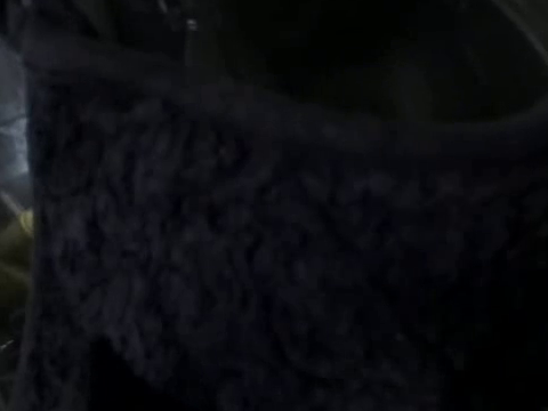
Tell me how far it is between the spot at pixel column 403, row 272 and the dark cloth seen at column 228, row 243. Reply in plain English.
A string stretched from the spot at pixel column 403, row 272 to the dark cloth seen at column 228, row 243 would measure 32 millimetres.

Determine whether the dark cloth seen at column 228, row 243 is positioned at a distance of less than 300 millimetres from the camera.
yes

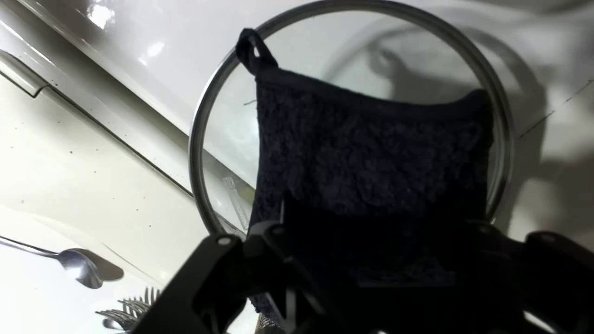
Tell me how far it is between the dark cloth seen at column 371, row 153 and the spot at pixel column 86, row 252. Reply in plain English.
A string stretched from the dark cloth seen at column 371, row 153 to the spot at pixel column 86, row 252 would measure 332 millimetres.

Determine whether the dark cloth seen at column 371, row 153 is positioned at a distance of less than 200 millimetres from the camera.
yes

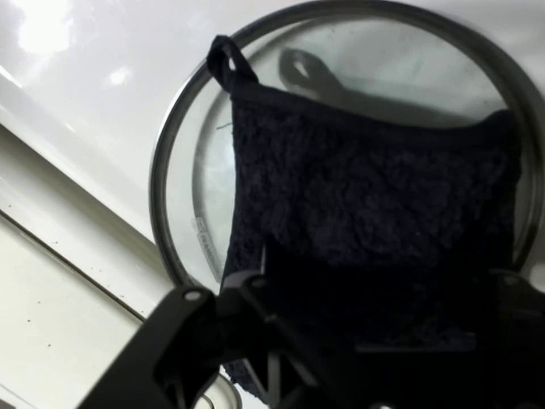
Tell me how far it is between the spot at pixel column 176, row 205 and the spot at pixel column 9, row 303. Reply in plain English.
A string stretched from the spot at pixel column 176, row 205 to the spot at pixel column 9, row 303 would measure 120 millimetres.

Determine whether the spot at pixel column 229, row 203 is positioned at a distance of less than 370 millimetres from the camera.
yes

